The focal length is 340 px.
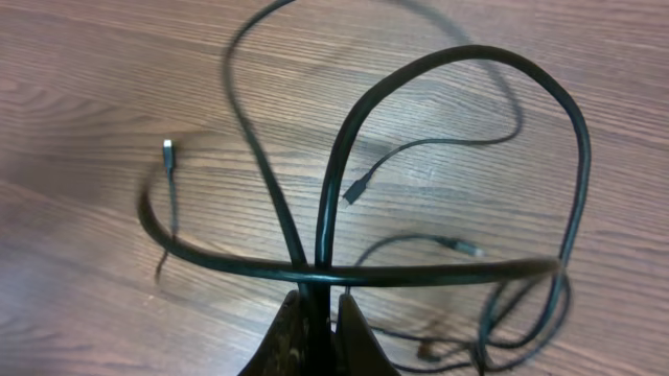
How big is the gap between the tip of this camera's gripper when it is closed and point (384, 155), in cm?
26.9

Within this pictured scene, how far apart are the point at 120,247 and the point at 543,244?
46.0cm

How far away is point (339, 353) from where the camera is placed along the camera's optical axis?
70mm

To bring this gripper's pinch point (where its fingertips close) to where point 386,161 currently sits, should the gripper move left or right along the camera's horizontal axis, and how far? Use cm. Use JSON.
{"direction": "right", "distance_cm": 5.7}

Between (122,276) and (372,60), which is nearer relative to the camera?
(372,60)

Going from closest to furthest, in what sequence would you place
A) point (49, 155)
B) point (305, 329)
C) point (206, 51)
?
point (305, 329) → point (206, 51) → point (49, 155)

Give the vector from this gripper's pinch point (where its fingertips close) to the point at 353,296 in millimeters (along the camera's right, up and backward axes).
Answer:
(24, -81, -263)

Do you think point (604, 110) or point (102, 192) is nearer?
point (604, 110)

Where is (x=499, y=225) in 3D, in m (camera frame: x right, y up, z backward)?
(0.166, -0.038, -0.334)

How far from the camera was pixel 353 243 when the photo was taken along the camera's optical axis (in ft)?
1.168

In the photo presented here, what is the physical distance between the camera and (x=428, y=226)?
0.344 m

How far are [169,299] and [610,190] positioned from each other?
47.4 centimetres

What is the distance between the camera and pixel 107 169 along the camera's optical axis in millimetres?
398

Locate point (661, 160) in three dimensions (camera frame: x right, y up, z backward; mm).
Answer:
(306, 24, -312)

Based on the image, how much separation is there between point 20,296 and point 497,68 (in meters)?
0.612

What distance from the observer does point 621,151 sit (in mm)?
317

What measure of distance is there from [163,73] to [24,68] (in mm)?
188

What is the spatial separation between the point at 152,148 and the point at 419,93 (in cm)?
30.4

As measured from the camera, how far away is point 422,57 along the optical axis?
34.1 centimetres

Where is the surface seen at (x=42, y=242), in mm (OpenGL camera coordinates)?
(-356, -69, -413)

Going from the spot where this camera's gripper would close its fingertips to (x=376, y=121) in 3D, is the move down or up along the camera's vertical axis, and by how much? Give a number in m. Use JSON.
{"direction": "up", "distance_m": 0.102}

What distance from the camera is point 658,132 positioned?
1.025 feet

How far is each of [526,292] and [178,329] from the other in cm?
37.7

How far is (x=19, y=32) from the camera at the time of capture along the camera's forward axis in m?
0.413

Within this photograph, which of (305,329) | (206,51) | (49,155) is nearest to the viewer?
(305,329)

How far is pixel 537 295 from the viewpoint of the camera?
0.330m

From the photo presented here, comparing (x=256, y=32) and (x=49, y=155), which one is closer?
(x=256, y=32)
